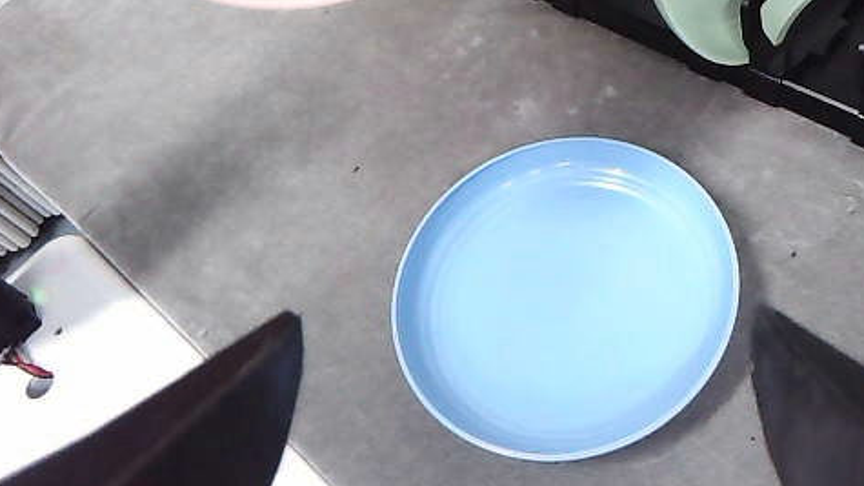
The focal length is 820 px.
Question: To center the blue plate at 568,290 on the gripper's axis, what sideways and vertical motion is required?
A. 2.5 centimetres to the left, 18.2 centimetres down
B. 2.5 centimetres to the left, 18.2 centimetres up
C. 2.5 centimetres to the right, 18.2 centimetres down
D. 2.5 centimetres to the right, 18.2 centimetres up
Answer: C. 2.5 centimetres to the right, 18.2 centimetres down

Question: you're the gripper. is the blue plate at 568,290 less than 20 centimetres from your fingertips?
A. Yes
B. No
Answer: B. No

